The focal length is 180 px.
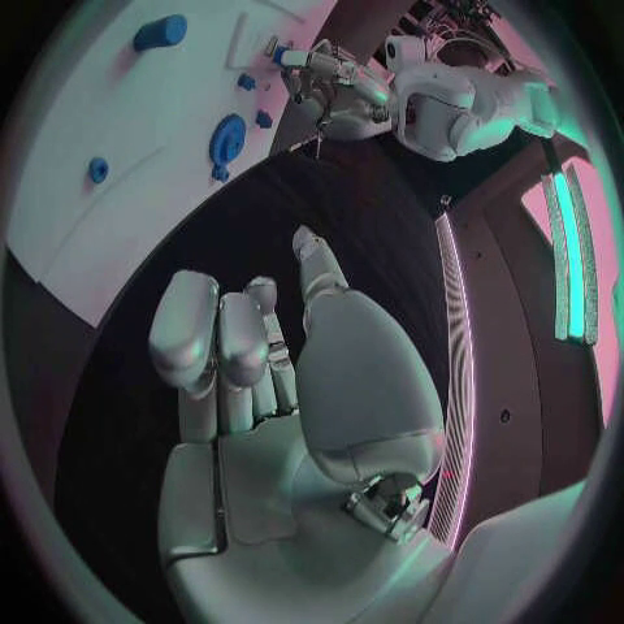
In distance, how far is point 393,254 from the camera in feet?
3.631

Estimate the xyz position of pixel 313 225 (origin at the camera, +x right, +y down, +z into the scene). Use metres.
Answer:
(0.029, -0.328, 0.790)

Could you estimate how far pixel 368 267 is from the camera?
92.3 cm

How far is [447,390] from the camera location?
1107 mm

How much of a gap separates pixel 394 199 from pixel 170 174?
179.2cm

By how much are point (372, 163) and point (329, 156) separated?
69.6cm

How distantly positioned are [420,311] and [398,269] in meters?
0.304

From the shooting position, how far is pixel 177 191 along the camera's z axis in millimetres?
158

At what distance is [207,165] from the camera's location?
18.0 centimetres

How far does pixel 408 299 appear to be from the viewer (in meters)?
1.063

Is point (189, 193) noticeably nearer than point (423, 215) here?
Yes

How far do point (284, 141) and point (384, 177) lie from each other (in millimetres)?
1621

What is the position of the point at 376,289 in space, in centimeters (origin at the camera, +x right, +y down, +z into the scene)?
(37.5, -9.9, 91.1)

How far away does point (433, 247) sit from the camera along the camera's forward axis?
1.673 m

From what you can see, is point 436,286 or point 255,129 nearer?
point 255,129

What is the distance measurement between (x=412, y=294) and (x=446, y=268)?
107.4cm

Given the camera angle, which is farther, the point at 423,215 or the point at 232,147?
the point at 423,215

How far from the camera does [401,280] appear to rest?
1.070m

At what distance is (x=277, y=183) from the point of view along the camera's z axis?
0.746 meters

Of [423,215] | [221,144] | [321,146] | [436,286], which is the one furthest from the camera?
[423,215]

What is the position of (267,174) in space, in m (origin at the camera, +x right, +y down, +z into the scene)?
(-0.195, -0.528, 0.729)

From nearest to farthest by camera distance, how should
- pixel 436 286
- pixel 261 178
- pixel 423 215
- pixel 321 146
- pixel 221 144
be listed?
pixel 221 144
pixel 261 178
pixel 321 146
pixel 436 286
pixel 423 215

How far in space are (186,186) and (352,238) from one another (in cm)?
87.8
